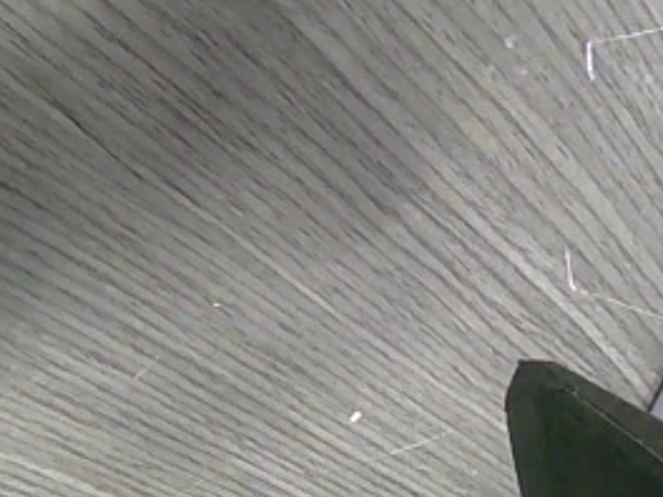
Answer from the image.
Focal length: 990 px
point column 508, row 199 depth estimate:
18.6 centimetres.
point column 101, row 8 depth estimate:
12.8 centimetres.
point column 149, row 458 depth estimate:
17.7 centimetres.
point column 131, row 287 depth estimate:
15.5 centimetres.
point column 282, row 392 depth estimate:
18.5 centimetres.
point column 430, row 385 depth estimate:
20.5 centimetres.
